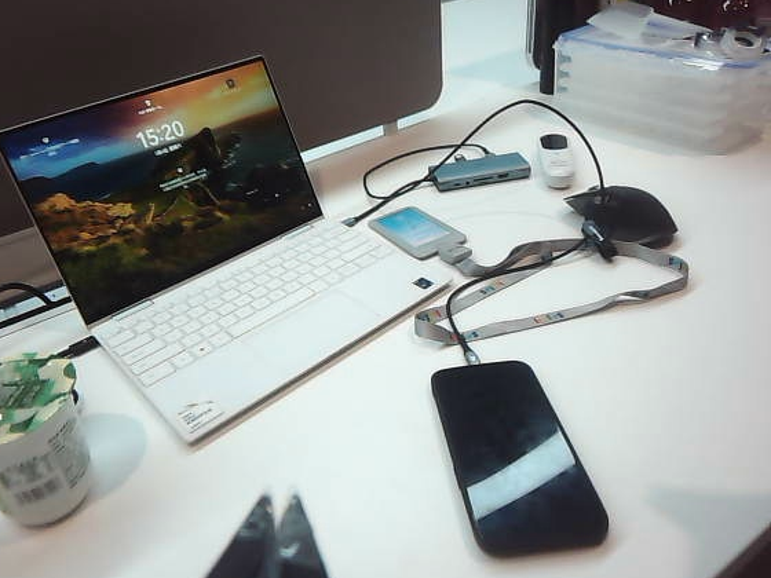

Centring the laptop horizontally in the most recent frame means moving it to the right.
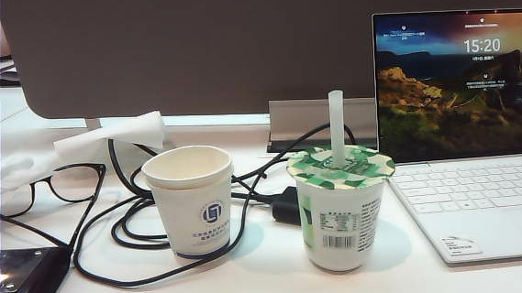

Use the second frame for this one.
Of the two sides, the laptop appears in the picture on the right.
